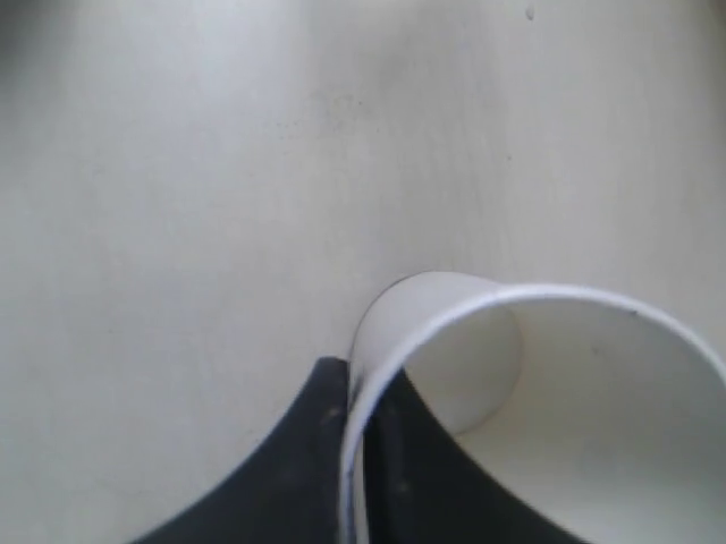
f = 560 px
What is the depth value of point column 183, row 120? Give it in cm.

17.4 cm

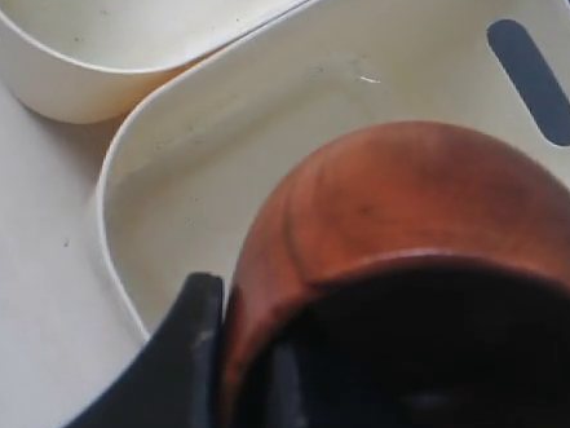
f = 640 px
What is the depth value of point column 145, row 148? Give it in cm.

34.6 cm

